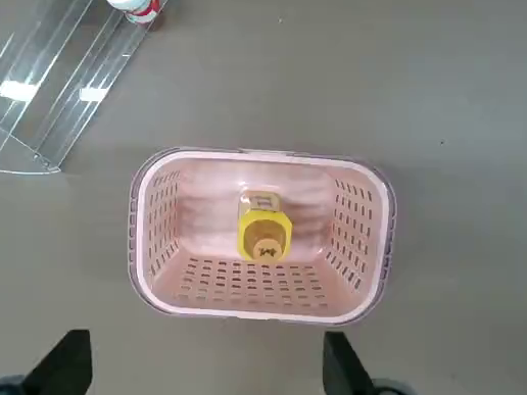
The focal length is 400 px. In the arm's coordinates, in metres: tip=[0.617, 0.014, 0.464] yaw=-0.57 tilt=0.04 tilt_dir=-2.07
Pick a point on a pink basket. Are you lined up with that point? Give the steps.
Pink basket: pixel (189, 269)
Spot straight below the gripper: (229, 192)
Error right in the picture ~ -0.057 m
Error up in the picture ~ -0.105 m
Picture right, in the arm's axes = (cos(yaw), sin(yaw)) = (cos(-0.57), sin(-0.57)) = (0.842, -0.540)
Picture up, in the arm's axes = (-sin(yaw), cos(yaw)) = (0.540, 0.842)
Move = error right * picture right + error up * picture up = -0.057 * (0.842, -0.540) + (-0.105) * (0.540, 0.842) = (-0.105, -0.058) m
New position = tip + move = (0.617, 0.014) + (-0.105, -0.058) = (0.512, -0.044) m
Length of the move = sqrt((-0.105)**2 + (-0.058)**2) = 0.120 m
Lined up (within 0.02 m)? 0.120 >= 0.02, so no
